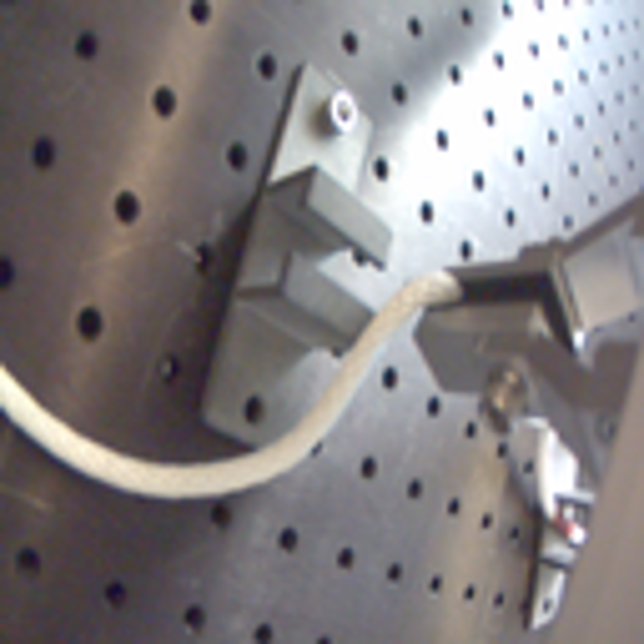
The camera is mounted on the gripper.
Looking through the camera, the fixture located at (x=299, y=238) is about 6.0 inches away.
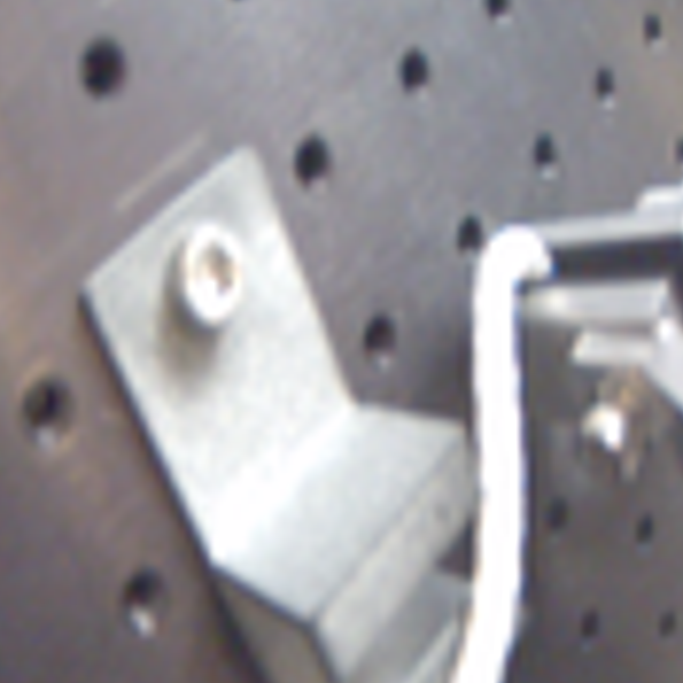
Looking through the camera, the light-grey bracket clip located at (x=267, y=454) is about 4.5 inches away.
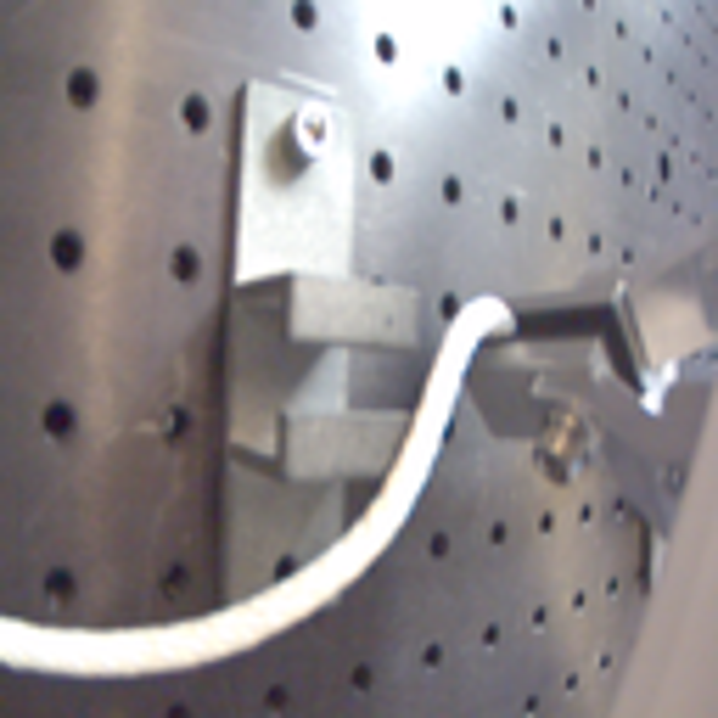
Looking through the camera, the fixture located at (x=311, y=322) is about 3.9 inches away.
